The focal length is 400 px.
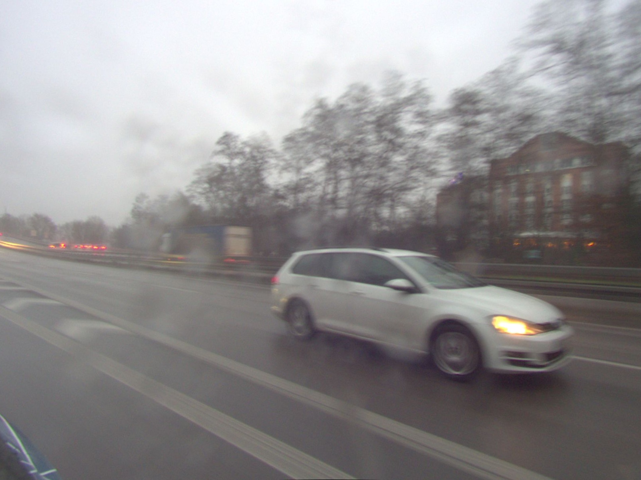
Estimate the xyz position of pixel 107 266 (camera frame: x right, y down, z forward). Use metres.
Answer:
(-18.60, 2.23, 35.68)

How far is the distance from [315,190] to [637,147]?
110 ft

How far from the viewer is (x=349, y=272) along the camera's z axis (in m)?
5.68

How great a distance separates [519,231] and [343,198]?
53.4 ft

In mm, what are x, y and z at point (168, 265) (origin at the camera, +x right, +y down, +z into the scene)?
(-9570, 1567, 25553)

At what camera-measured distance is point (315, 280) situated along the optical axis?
5.97 metres

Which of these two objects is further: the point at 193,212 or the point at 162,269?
the point at 193,212

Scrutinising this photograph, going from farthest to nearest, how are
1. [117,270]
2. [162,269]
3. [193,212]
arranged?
[193,212], [117,270], [162,269]

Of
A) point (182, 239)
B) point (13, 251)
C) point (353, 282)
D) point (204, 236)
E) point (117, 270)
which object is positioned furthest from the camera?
point (182, 239)

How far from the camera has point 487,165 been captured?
35.3m

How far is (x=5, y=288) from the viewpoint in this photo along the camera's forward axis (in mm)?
14248

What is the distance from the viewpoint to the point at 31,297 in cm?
1180

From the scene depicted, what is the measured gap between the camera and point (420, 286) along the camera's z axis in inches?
238

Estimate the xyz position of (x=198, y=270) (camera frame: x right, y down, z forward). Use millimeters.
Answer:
(-7017, 1688, 23202)

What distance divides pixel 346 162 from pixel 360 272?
138ft

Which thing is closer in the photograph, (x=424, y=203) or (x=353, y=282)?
(x=353, y=282)

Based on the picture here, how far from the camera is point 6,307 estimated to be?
987 centimetres

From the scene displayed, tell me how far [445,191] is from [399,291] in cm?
2857

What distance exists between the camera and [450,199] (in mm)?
33850

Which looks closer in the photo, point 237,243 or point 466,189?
point 466,189

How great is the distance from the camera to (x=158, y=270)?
1121 inches

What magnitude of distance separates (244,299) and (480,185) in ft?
83.9

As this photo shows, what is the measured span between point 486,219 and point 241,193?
1238 inches
